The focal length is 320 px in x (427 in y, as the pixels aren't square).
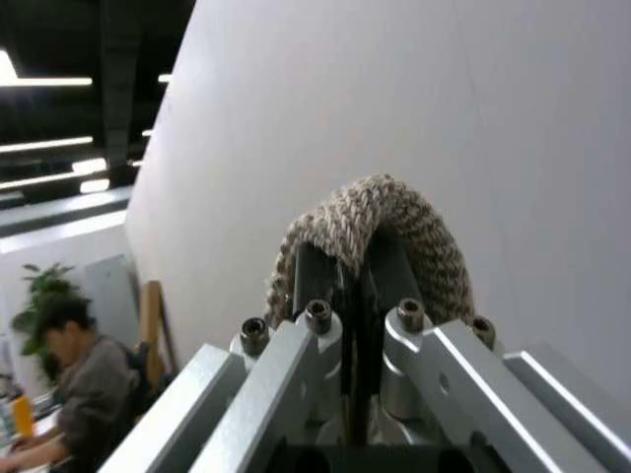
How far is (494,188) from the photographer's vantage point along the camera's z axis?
60.0cm

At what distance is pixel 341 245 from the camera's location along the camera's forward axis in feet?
0.366

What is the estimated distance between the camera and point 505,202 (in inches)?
23.18

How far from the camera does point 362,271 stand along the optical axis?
11.0 cm

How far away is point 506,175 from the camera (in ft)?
1.899

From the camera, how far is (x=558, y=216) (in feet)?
1.732

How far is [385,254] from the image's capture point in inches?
4.54
